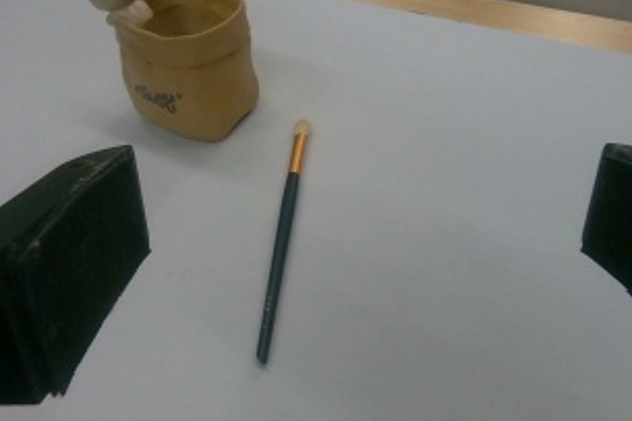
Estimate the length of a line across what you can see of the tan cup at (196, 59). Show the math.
Real size ≈ 7.6 cm
Edges: (123, 70), (249, 52)
Apparent size = √((249 - 123)² + (70 - 52)²) = 127 px
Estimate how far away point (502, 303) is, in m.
0.212
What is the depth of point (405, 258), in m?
0.231
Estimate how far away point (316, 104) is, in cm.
32.0
